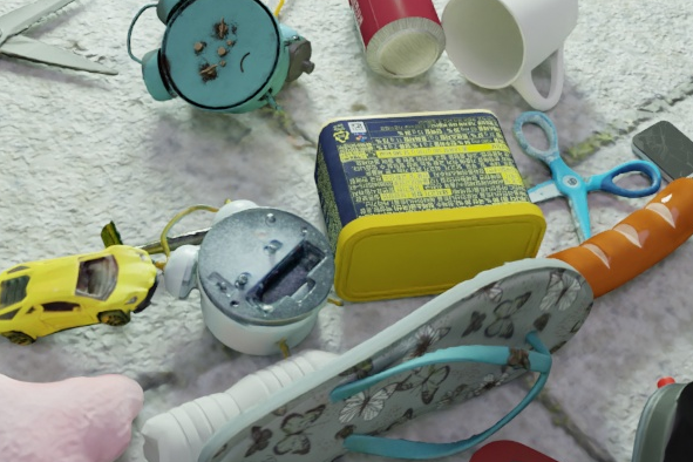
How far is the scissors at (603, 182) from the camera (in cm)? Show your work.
Edge pixels: (513, 122), (659, 189)
True span across the line of sight ≈ 12.0 cm
Apparent span = sqrt((659 - 513)^2 + (189 - 122)^2) = 161 px
Focal length ≈ 1080 px
Depth = focal length * true span / apparent span = 1080 * 12.0 / 161 = 80.5 cm
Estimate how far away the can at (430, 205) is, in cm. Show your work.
Edge pixels: (321, 214), (543, 214)
True span across the line of sight ≈ 14.8 cm
Apparent span = 543 - 321 = 222 px
Depth = focal length * true span / apparent span = 1080 * 14.8 / 222 = 72.0 cm
